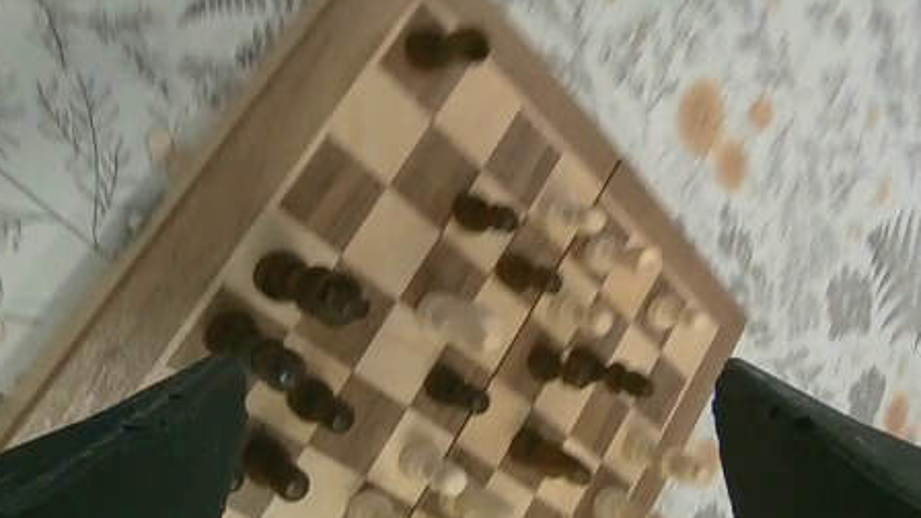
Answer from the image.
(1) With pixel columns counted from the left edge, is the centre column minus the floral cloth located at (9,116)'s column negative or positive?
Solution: Positive
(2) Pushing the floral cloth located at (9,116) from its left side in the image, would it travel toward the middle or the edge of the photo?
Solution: The middle
